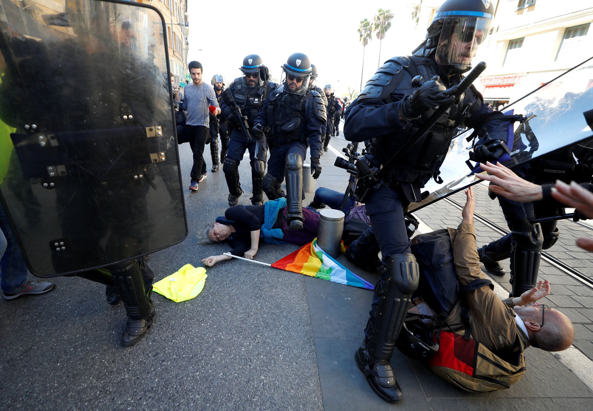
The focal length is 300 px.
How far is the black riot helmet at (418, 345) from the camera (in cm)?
188.5
